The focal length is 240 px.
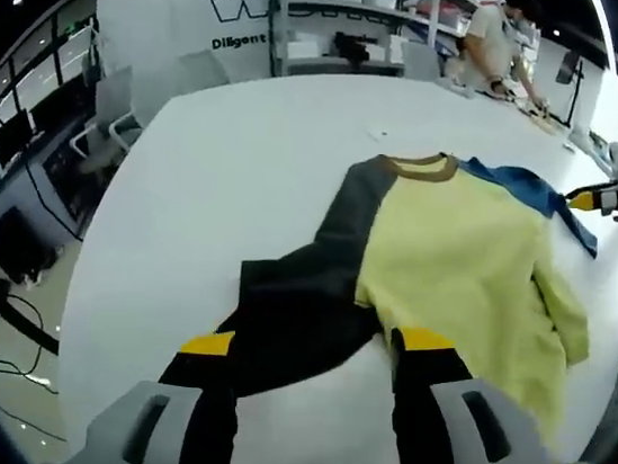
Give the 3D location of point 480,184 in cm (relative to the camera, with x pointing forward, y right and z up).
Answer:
(27.6, 24.7, 6.8)

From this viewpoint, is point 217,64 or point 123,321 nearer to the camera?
point 123,321

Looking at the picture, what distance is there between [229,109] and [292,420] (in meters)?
0.573

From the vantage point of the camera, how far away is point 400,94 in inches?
24.38

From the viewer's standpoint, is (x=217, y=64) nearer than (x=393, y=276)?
No

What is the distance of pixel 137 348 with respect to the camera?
0.137 metres

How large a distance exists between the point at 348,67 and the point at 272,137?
75.41 inches

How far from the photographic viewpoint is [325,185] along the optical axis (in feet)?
0.896

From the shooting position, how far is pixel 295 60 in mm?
1514

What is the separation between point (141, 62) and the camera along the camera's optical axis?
50.54 inches

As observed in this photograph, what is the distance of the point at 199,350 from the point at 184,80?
1.786m

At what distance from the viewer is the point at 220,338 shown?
0.313 ft

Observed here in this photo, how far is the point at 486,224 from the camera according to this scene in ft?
0.730

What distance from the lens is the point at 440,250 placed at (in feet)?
0.652

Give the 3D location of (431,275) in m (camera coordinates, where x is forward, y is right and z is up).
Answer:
(0.181, 0.103, -0.037)

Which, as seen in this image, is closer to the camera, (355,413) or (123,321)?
(355,413)

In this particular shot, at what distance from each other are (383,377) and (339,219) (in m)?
0.142

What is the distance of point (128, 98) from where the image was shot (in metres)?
1.083

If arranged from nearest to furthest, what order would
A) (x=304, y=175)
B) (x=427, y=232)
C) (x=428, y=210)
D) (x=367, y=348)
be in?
1. (x=367, y=348)
2. (x=427, y=232)
3. (x=428, y=210)
4. (x=304, y=175)

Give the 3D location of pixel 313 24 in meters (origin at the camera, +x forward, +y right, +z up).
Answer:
(1.745, 0.035, 2.108)

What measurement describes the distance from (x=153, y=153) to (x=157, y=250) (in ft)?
0.837

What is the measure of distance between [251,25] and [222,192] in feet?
7.870

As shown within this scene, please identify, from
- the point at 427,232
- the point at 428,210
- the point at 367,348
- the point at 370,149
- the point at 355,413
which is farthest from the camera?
the point at 370,149
